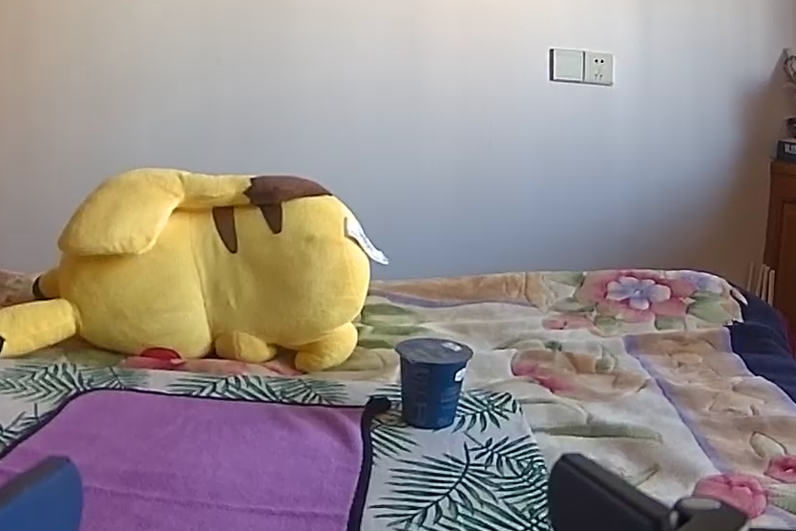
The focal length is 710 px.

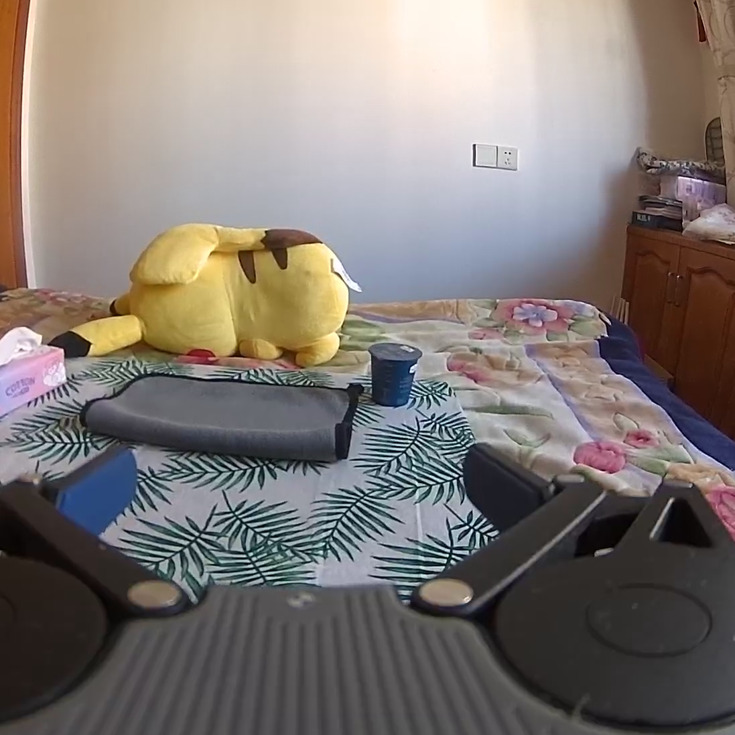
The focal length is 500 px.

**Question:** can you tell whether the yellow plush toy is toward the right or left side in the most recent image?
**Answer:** Left.

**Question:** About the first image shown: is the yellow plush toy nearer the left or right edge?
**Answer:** Left.

